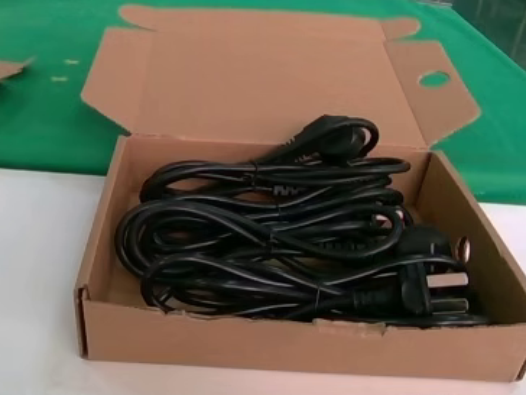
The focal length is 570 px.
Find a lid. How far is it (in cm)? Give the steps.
Location: (234, 75)
Edges: (91, 68), (466, 87)
Apparent size = √((466 − 91)² + (87 − 68)²) = 375 px
True size ≈ 32.2 cm
Depth = focal length × true size / apparent size = 570 × 32.2 / 375 = 48.9 cm
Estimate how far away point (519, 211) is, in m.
0.454
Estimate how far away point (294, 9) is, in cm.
87.8
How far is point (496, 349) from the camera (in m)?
0.293
